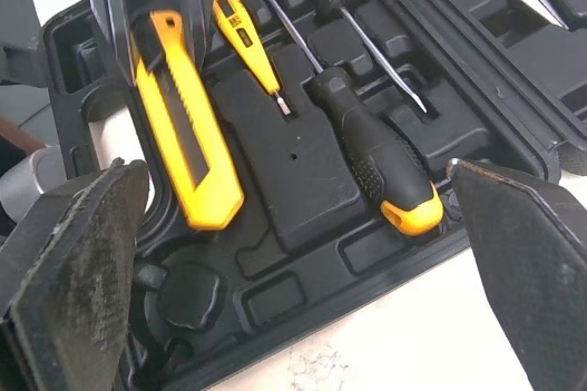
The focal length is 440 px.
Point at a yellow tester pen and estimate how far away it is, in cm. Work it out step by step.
Location: (236, 19)
Endpoints: (232, 45), (257, 33)
Apparent size = √((257 - 232)² + (45 - 33)²) = 28 px
Real size ≈ 1.5 cm
Depth = focal length × real size / apparent size = 440 × 1.5 / 28 = 23.6 cm
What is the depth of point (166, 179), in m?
0.204
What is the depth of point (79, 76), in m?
0.265
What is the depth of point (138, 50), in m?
0.238
